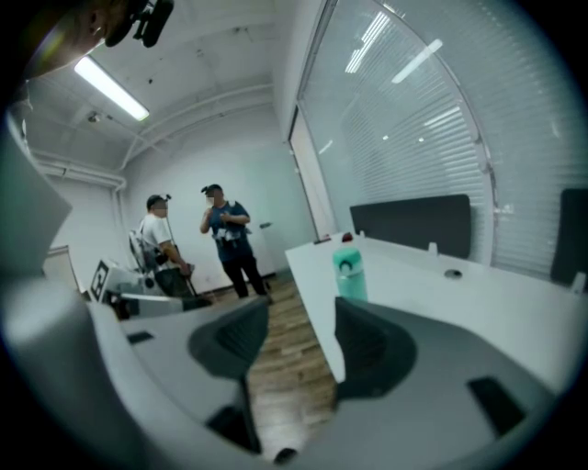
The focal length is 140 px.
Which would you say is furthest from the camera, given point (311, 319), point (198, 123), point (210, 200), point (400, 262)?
point (198, 123)

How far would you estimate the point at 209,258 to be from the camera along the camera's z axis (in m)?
2.451

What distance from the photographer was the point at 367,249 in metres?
0.789

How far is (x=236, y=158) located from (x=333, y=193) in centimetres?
214.6

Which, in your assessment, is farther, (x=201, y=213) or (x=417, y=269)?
(x=201, y=213)

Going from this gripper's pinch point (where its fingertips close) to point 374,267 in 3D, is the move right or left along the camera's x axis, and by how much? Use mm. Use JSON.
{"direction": "right", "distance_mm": 366}

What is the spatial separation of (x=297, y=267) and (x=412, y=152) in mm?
867

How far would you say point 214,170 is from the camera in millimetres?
2350

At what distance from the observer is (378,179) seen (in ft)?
2.353

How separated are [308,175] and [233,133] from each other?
5.856 feet

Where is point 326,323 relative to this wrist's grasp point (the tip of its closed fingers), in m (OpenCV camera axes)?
(0.097, 0.223, 0.251)

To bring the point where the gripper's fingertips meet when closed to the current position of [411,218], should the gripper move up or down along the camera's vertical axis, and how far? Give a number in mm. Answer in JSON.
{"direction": "up", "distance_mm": 109}

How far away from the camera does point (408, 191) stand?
0.550m

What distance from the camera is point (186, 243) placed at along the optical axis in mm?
2349

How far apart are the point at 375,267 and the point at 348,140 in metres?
0.852

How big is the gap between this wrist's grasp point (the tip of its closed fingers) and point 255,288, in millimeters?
2014

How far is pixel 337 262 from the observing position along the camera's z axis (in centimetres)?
25.2

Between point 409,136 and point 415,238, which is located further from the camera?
point 415,238

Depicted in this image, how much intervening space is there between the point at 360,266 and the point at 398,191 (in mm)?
611

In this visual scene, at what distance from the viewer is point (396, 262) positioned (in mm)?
536

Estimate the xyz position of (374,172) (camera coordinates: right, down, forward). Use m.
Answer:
(0.473, -0.353, 0.732)

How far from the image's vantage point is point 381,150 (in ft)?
2.024

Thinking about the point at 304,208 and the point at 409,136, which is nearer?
the point at 409,136

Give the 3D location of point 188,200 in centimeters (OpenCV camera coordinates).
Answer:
(-212.8, -59.4, 230.5)

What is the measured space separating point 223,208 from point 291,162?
1.429m

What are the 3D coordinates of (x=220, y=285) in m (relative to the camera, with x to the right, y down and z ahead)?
(-1.562, 1.144, 2.515)

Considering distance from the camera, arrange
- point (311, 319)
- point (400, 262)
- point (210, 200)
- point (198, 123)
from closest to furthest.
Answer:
point (311, 319)
point (400, 262)
point (210, 200)
point (198, 123)
